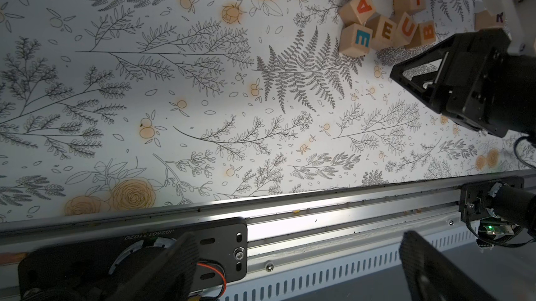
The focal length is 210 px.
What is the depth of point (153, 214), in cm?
22.6
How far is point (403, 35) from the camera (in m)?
0.286
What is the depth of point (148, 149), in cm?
21.9
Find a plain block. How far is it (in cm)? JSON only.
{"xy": [379, 24], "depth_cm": 27.1}
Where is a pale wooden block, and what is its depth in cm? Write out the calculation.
Pixel: (355, 40)
Opposite edges: (340, 38), (369, 42)
Size in pixels = sqrt((369 - 340)^2 + (42 - 38)^2) = 29 px
True size: about 3.8 cm
Distance from the camera = focal length * true size / size in pixels = 210 * 3.8 / 29 = 27.5 cm
